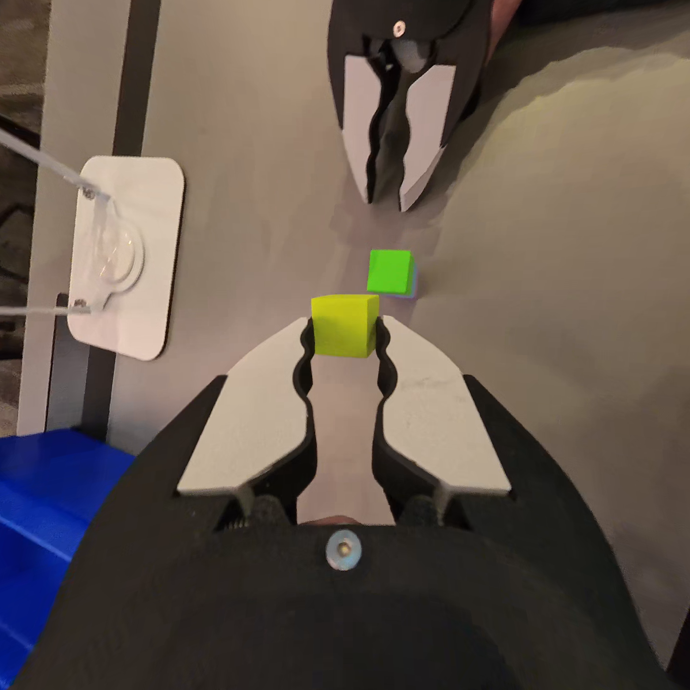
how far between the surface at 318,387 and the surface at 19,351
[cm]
Roughly 188.2 centimetres.
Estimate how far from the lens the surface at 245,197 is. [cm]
It's 30.1 centimetres away.
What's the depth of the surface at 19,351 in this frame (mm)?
1401 millimetres or so.
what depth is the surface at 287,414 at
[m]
I'd estimate 0.079 metres.
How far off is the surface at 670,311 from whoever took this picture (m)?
I'd estimate 0.201 metres.
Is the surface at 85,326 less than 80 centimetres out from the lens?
yep
